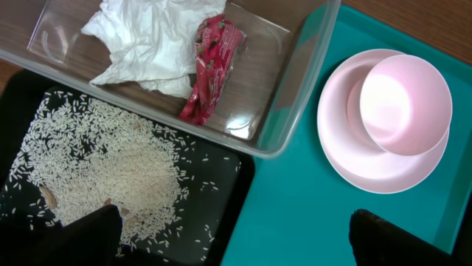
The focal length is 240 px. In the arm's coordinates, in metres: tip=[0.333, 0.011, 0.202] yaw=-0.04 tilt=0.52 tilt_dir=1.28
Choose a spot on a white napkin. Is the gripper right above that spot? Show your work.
White napkin: pixel (144, 29)
Going straight down, the gripper lands at: (213, 167)
Error right in the image: about -0.077 m
Error up in the image: about 0.153 m
Image right, in the arm's axes = (cos(yaw), sin(yaw)) = (cos(-0.04), sin(-0.04)) = (0.999, -0.040)
Image up, in the arm's axes = (-sin(yaw), cos(yaw)) = (0.040, 0.999)
Move = error right * image right + error up * image up = -0.077 * (0.999, -0.040) + 0.153 * (0.040, 0.999) = (-0.071, 0.156) m
New position = tip + move = (0.333, 0.011) + (-0.071, 0.156) = (0.262, 0.167) m
Distance to move = sqrt((-0.071)^2 + 0.156^2) = 0.171 m
Lined up (within 0.02 m)? 0.171 >= 0.02, so no
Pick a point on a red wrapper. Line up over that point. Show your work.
Red wrapper: pixel (220, 40)
Going straight down, the gripper lands at: (213, 167)
Error right in the image: about 0.003 m
Error up in the image: about 0.142 m
Image right, in the arm's axes = (cos(yaw), sin(yaw)) = (cos(-0.04), sin(-0.04)) = (0.999, -0.040)
Image up, in the arm's axes = (-sin(yaw), cos(yaw)) = (0.040, 0.999)
Move = error right * image right + error up * image up = 0.003 * (0.999, -0.040) + 0.142 * (0.040, 0.999) = (0.009, 0.142) m
New position = tip + move = (0.333, 0.011) + (0.009, 0.142) = (0.342, 0.153) m
Distance to move = sqrt(0.009^2 + 0.142^2) = 0.142 m
Already lined up (within 0.02 m)? 0.142 >= 0.02, so no
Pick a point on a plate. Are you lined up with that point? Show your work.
Plate: pixel (382, 172)
Going straight down, the gripper lands at: (213, 167)
Error right in the image: about 0.227 m
Error up in the image: about -0.007 m
Image right, in the arm's axes = (cos(yaw), sin(yaw)) = (cos(-0.04), sin(-0.04)) = (0.999, -0.040)
Image up, in the arm's axes = (-sin(yaw), cos(yaw)) = (0.040, 0.999)
Move = error right * image right + error up * image up = 0.227 * (0.999, -0.040) + (-0.007) * (0.040, 0.999) = (0.226, -0.016) m
New position = tip + move = (0.333, 0.011) + (0.226, -0.016) = (0.559, -0.005) m
Distance to move = sqrt(0.226^2 + (-0.016)^2) = 0.227 m
Lined up (within 0.02 m)? 0.227 >= 0.02, so no
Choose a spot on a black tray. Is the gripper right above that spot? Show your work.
Black tray: pixel (212, 206)
Going straight down, the gripper lands at: (213, 167)
Error right in the image: about -0.001 m
Error up in the image: about -0.048 m
Image right, in the arm's axes = (cos(yaw), sin(yaw)) = (cos(-0.04), sin(-0.04)) = (0.999, -0.040)
Image up, in the arm's axes = (-sin(yaw), cos(yaw)) = (0.040, 0.999)
Move = error right * image right + error up * image up = -0.001 * (0.999, -0.040) + (-0.048) * (0.040, 0.999) = (-0.003, -0.048) m
New position = tip + move = (0.333, 0.011) + (-0.003, -0.048) = (0.330, -0.037) m
Distance to move = sqrt((-0.003)^2 + (-0.048)^2) = 0.048 m
Lined up (within 0.02 m)? 0.048 >= 0.02, so no
